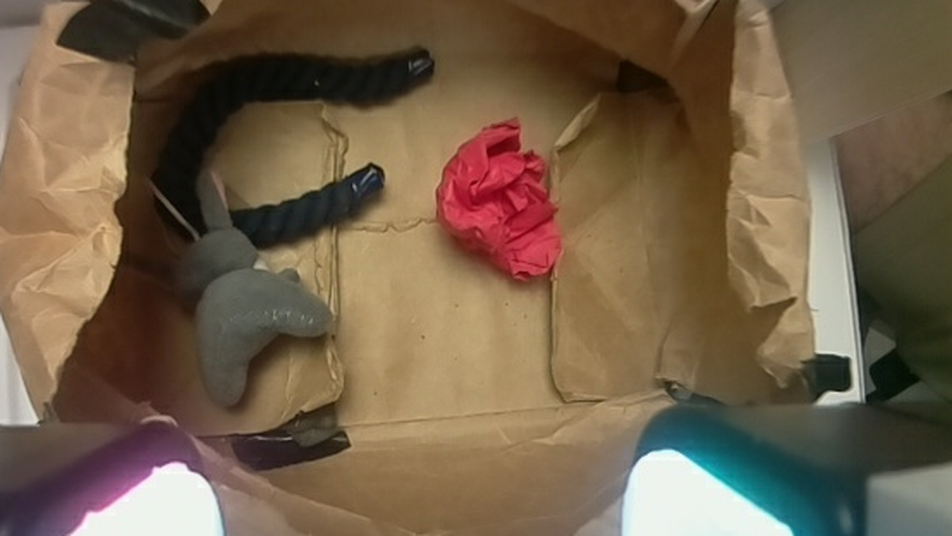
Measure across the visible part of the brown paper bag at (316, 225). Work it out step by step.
Physical size ~ 23.2 cm
Edges: (13, 125), (797, 386)
Apparent size = sqrt((797 - 13)**2 + (386 - 125)**2) = 826 px
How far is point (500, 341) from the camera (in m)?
0.27
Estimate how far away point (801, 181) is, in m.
0.18
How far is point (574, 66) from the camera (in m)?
0.28
